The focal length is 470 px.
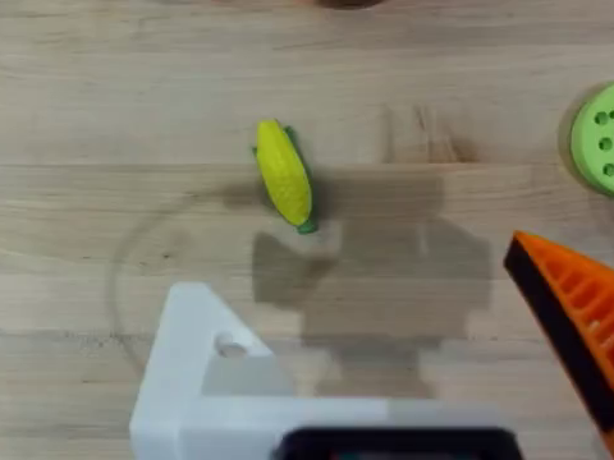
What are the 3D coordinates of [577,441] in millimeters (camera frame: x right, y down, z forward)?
(214, 168, 375)

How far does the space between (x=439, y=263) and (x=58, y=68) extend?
35.3 cm

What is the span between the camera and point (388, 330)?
377 millimetres

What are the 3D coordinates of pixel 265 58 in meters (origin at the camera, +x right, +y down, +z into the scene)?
(-0.034, -0.140, 0.380)

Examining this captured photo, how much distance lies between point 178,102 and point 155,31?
0.063 meters

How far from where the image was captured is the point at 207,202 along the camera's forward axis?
0.380 m

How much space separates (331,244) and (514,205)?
0.147 m

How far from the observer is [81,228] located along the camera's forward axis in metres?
0.382

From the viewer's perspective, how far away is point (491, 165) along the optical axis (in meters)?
0.375

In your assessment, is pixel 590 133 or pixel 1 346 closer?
pixel 590 133

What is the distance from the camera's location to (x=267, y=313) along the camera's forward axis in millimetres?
379

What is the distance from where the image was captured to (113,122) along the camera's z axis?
38.1 centimetres

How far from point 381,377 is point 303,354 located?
2.58 inches

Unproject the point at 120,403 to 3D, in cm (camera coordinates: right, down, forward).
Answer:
(-15.6, 14.6, 38.4)

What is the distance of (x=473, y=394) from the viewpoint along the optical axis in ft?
1.235

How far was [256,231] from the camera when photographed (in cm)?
37.9

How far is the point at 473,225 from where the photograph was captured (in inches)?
14.77

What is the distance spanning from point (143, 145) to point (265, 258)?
0.138m

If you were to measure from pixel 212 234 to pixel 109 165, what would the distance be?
0.341ft
